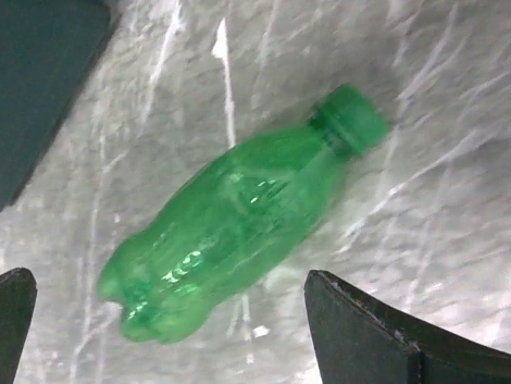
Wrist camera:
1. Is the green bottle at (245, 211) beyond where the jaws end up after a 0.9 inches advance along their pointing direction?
Yep.
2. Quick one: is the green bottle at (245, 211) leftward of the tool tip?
Nope.
